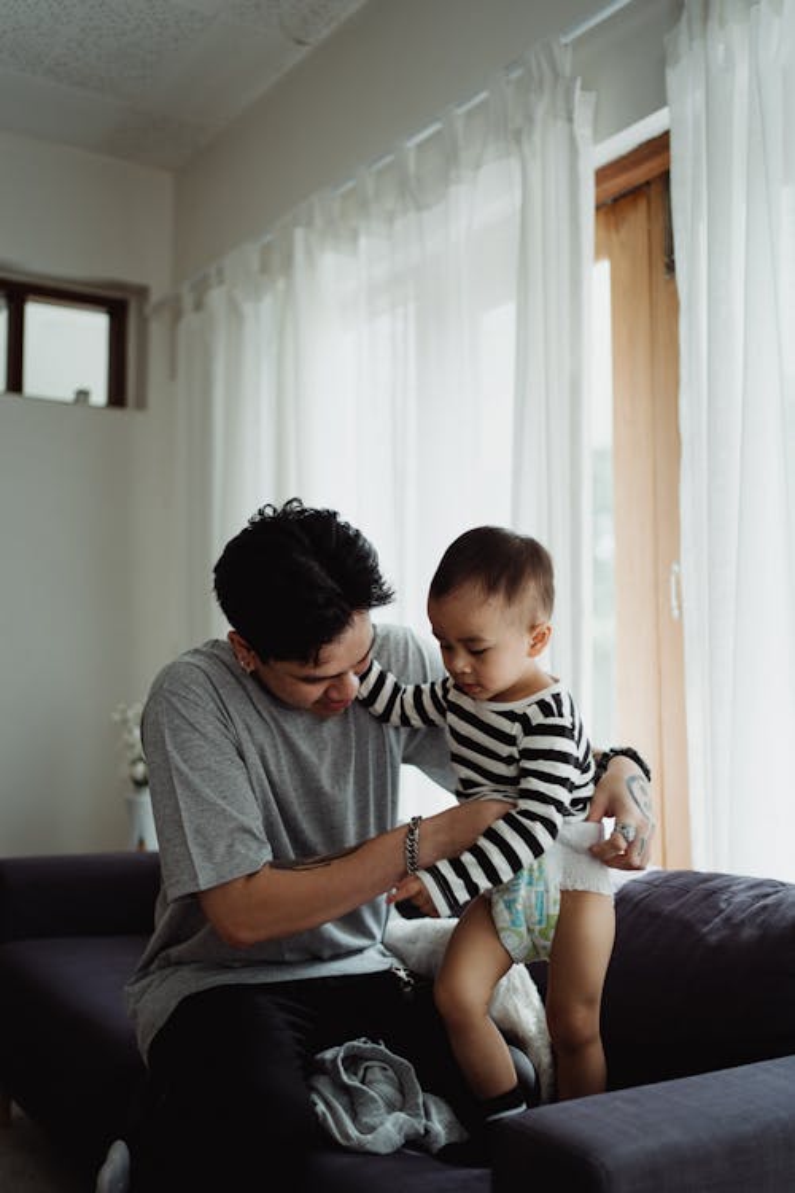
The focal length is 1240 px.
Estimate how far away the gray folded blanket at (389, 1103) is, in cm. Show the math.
Edge pixels: (314, 1112), (454, 1112)
Actual span ≈ 18.1 cm
Span in pixels = 454 - 314 = 140 px
Distance = focal length · actual span / span in pixels = 1240 · 18.1 / 140 = 160.3 cm
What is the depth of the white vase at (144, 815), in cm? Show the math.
Edge pixels: (137, 788), (145, 852)
Actual span ≈ 21.0 cm
Span in pixels = √((145 - 137)² + (852 - 788)²) = 64 px
Distance = focal length · actual span / span in pixels = 1240 · 21.0 / 64 = 406.9 cm
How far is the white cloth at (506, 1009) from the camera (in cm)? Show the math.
Edge pixels: (389, 915), (553, 1073)
Actual span ≈ 32.6 cm
Span in pixels = √((553 - 389)² + (1073 - 915)²) = 228 px
Distance = focal length · actual span / span in pixels = 1240 · 32.6 / 228 = 177.3 cm
